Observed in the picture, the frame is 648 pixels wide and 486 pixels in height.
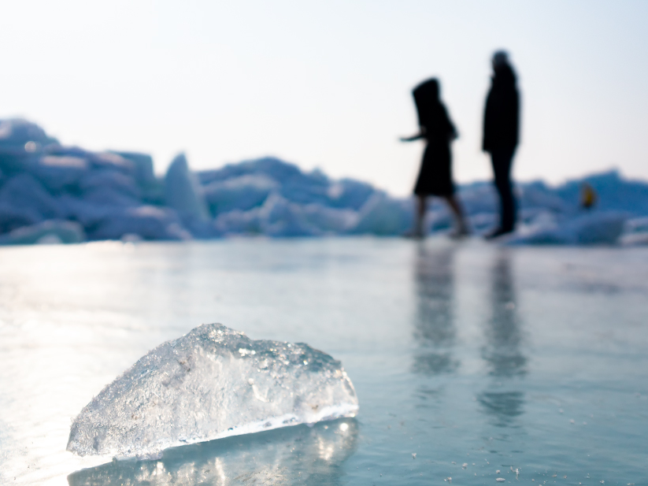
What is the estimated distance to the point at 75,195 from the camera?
14.4m

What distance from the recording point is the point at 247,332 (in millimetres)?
1675

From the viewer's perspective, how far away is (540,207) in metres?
19.0

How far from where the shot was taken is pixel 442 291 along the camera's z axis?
104 inches

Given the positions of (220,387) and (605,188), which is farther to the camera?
(605,188)

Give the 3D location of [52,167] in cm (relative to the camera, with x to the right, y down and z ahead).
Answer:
(-592, -165, 1362)

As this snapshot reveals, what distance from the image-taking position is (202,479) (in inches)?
29.1

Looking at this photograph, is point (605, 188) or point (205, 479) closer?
point (205, 479)

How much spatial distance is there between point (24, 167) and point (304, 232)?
6.17 m

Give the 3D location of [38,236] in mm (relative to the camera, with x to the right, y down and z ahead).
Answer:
(-4656, -103, 10205)

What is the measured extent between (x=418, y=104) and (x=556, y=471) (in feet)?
18.5

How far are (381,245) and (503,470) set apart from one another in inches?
261

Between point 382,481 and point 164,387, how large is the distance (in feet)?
1.19

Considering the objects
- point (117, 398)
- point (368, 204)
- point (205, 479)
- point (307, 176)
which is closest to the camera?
point (205, 479)

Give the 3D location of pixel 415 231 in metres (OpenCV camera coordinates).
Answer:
(1.02, -0.12, 6.92)

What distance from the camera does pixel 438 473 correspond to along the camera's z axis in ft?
2.43

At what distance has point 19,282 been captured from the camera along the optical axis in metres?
3.11

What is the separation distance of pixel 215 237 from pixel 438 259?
9.16m

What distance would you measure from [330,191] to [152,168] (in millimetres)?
6518

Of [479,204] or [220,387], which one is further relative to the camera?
[479,204]

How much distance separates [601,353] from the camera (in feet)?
4.67

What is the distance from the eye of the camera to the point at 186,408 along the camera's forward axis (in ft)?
2.96

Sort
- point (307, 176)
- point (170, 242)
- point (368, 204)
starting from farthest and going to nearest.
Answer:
point (307, 176) → point (368, 204) → point (170, 242)
